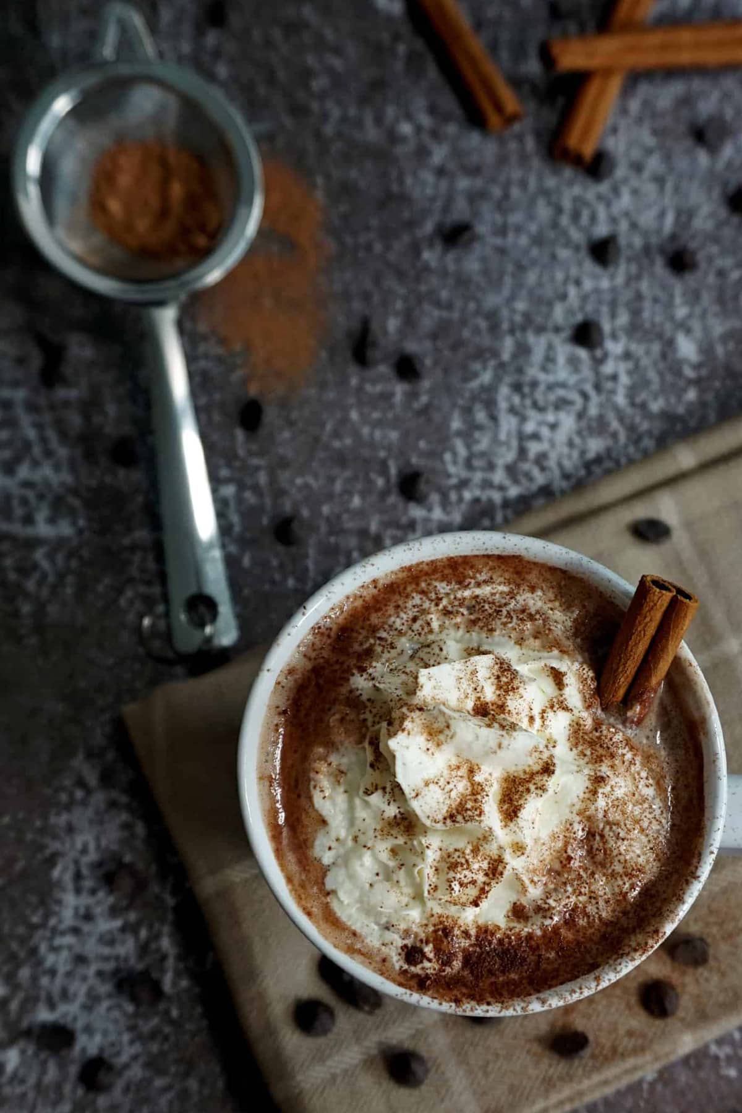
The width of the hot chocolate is 4 inches.
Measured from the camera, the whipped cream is 13 inches away.
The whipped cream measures 3 inches across.
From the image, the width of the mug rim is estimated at 4 inches.
